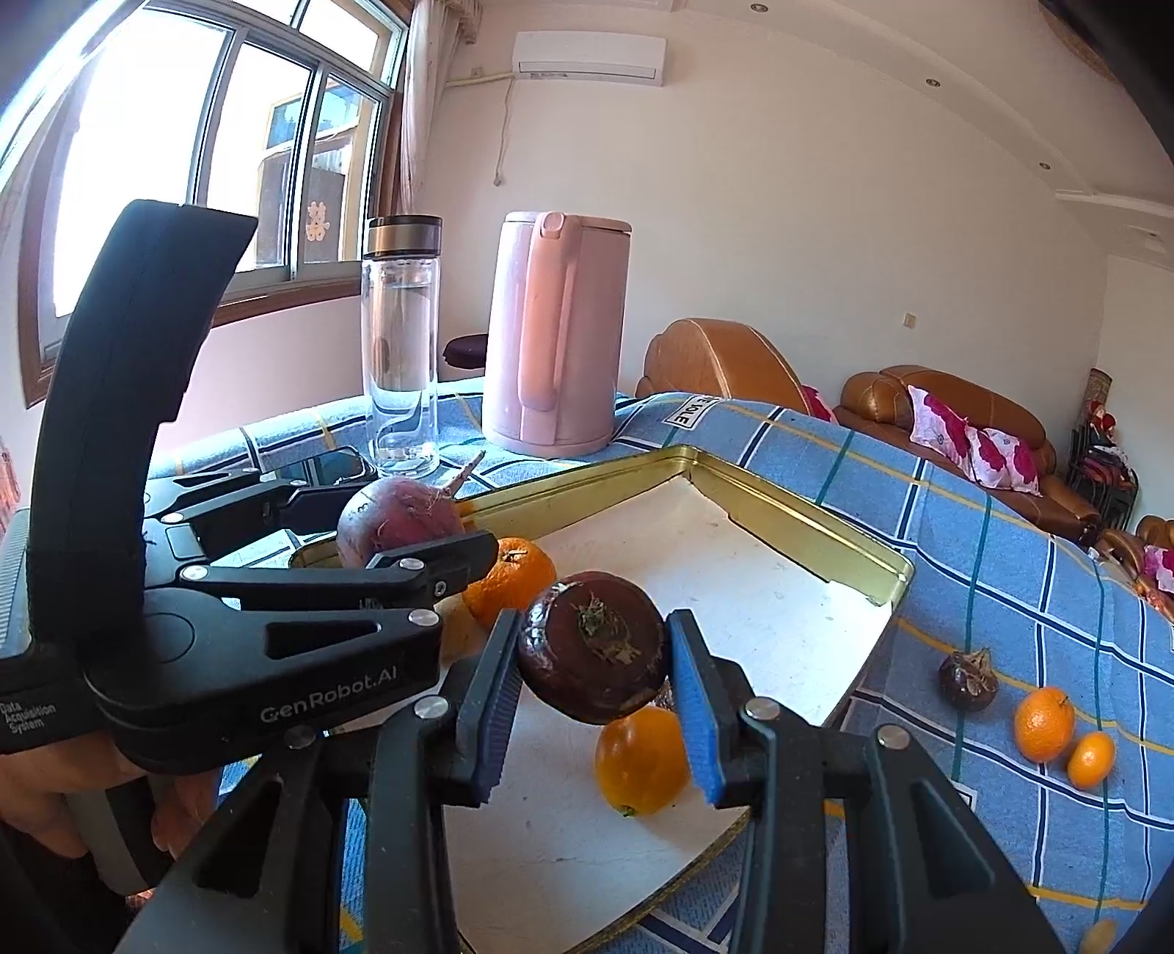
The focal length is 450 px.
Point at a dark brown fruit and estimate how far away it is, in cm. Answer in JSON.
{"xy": [593, 647], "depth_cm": 10.2}
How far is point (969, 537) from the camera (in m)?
0.275
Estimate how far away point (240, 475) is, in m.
0.140
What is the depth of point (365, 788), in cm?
6.0
